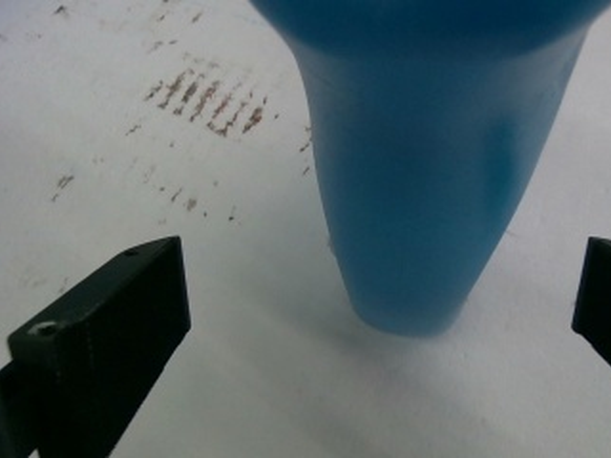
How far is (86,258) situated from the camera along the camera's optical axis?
8.03 inches

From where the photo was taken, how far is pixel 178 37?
257 millimetres

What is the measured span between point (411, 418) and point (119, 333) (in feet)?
0.37

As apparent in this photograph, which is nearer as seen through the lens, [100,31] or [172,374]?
[172,374]

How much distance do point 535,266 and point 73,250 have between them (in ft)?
0.68

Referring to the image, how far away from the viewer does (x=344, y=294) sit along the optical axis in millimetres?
170

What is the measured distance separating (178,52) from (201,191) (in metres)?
0.10

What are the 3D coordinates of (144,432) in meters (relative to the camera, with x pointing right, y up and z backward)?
(-0.062, -0.079, -0.165)

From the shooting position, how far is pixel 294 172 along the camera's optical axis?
0.20 meters

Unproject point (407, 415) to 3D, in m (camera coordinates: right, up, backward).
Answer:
(0.037, -0.067, -0.147)

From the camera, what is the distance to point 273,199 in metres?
0.20

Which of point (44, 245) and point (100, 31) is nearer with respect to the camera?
point (44, 245)

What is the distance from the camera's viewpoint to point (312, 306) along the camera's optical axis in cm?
17.1

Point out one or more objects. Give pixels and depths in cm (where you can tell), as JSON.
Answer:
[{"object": "dark streaks", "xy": [209, 102], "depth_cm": 23.0}, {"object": "blue bottle", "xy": [415, 191]}]

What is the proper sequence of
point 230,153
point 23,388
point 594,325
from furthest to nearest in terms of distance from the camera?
point 230,153 → point 594,325 → point 23,388

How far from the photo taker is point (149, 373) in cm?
8.2

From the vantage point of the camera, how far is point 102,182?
22.2 cm

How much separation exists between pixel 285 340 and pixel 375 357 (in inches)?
1.43
